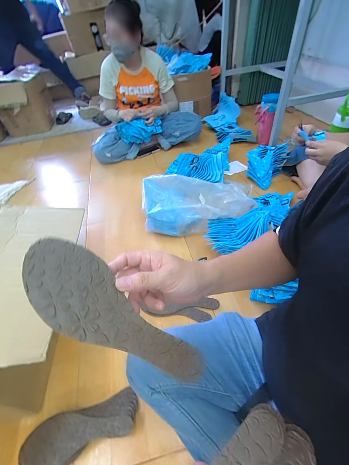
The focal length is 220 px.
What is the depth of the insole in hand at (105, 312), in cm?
22.9
